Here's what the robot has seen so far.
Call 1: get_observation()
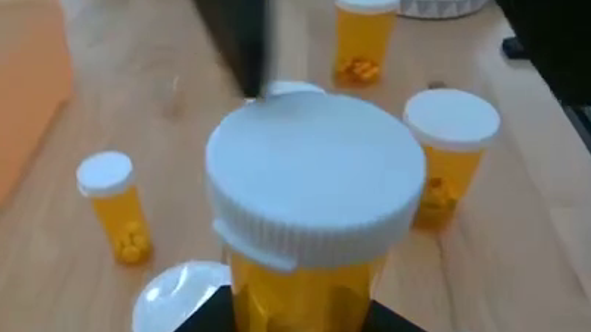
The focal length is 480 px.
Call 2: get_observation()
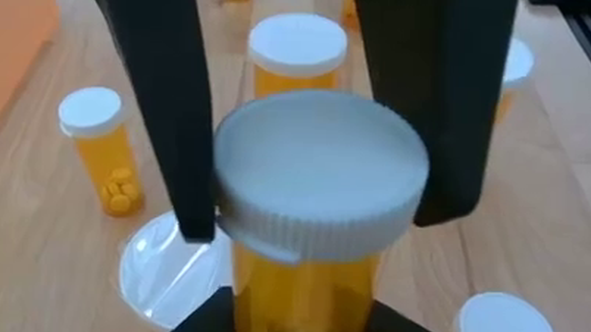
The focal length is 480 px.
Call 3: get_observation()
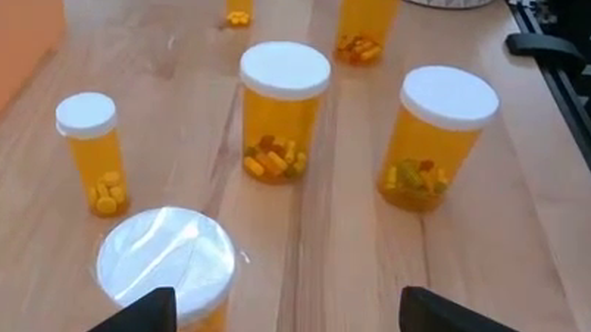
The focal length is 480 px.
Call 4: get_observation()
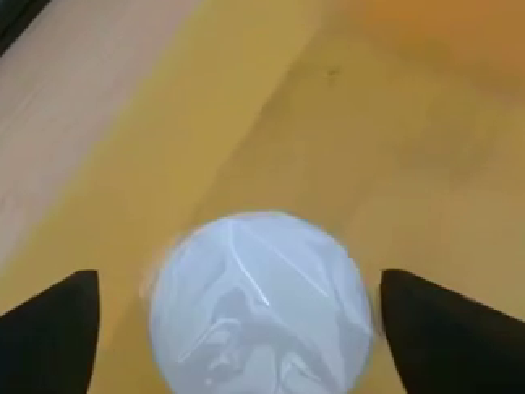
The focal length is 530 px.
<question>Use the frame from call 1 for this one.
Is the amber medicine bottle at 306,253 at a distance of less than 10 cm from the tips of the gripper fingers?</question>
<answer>Yep</answer>
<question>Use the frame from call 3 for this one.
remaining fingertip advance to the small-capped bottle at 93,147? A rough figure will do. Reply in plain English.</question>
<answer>Around 12 cm to go.</answer>
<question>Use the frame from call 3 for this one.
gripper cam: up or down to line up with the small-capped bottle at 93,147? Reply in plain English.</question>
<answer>Looks like up.</answer>
